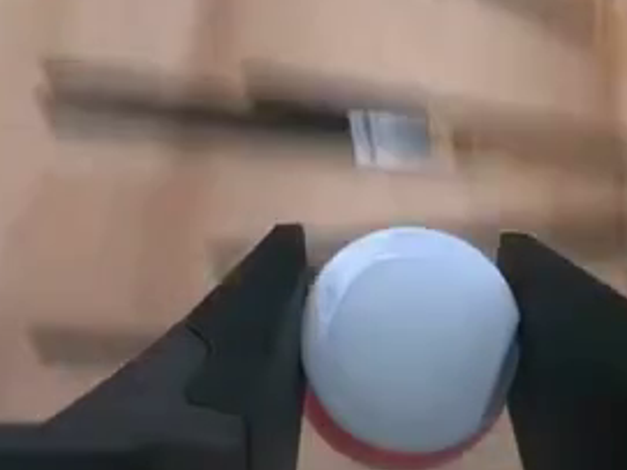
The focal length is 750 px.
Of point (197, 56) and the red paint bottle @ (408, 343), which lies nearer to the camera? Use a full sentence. In this photo, of point (197, 56) and the red paint bottle @ (408, 343), the one closer to the camera is the red paint bottle @ (408, 343).
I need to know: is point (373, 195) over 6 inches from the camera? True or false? True.
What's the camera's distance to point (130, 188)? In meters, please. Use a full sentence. The estimated depth of point (130, 188) from the camera is 0.238 meters.
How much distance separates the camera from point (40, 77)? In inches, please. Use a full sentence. Looking through the camera, point (40, 77) is about 10.1 inches away.
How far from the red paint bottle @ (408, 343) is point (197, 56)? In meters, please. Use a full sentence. The 3D distance between point (197, 56) and the red paint bottle @ (408, 343) comes to 0.187 meters.
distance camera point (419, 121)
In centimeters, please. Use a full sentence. From the lens, point (419, 121) is about 23.0 centimeters away.
